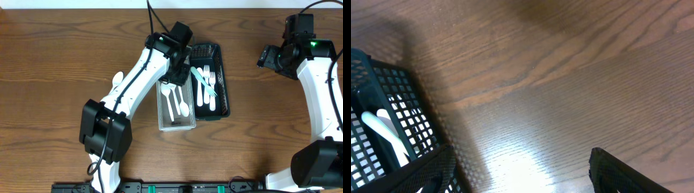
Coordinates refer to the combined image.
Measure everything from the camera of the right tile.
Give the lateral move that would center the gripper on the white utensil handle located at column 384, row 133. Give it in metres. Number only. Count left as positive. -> 0.218
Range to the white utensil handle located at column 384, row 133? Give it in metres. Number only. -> 0.273
